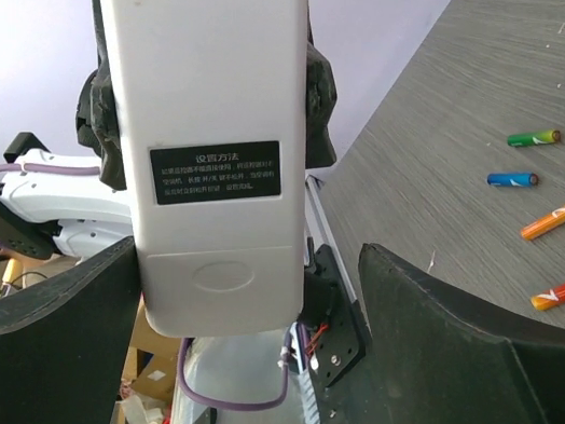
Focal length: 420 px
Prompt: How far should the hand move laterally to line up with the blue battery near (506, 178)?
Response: Right by 21 centimetres

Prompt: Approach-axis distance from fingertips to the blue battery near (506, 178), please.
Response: About 15 centimetres

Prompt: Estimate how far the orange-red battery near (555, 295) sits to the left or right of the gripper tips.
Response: Right by 20 centimetres

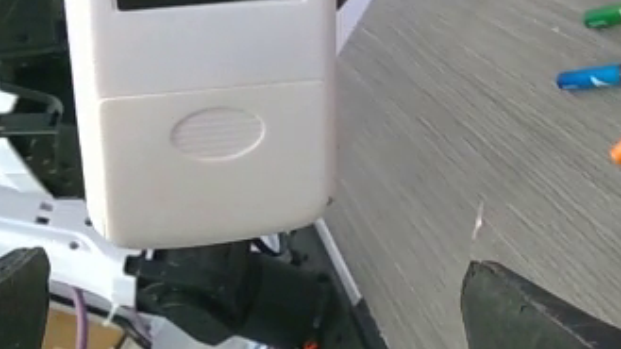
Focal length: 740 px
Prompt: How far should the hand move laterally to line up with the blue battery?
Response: Right by 17 centimetres

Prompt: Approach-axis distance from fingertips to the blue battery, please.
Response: About 20 centimetres

